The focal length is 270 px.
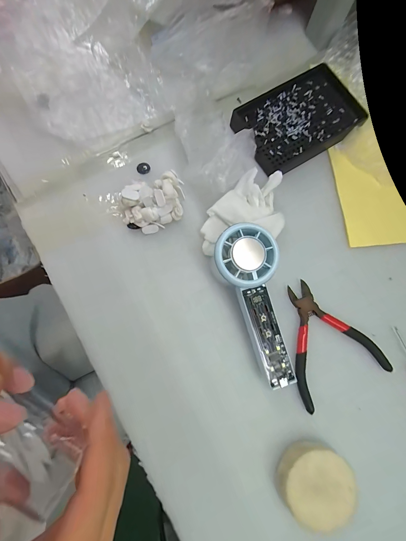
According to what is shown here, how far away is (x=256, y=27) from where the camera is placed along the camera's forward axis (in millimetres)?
313

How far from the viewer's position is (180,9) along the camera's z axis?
0.968 ft

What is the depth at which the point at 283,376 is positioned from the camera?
245 millimetres

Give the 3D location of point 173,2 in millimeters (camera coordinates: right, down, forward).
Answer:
(-33, -294, 294)

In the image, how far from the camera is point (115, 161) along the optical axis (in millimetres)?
313

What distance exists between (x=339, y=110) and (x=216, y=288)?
261 millimetres

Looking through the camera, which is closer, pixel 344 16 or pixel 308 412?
pixel 308 412

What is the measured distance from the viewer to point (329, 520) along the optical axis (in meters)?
0.227

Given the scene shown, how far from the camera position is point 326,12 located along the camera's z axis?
31.9 centimetres

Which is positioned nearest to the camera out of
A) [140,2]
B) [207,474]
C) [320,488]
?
[320,488]

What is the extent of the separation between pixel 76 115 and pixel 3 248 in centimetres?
71.4

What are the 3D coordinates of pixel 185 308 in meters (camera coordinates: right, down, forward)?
(-0.018, 0.042, 0.291)

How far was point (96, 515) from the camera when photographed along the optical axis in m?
0.131

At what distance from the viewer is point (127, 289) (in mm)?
289

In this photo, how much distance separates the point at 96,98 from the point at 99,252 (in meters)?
0.180

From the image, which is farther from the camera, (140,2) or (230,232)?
(140,2)

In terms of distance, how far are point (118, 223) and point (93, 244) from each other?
0.113 feet

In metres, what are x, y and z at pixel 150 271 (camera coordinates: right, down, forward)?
(-0.058, 0.001, 0.294)

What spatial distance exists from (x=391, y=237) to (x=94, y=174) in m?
0.349

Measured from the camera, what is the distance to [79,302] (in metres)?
0.277

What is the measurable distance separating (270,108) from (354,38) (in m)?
0.137

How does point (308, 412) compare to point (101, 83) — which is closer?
point (308, 412)

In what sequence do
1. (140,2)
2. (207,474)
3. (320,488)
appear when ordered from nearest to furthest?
(320,488) < (207,474) < (140,2)
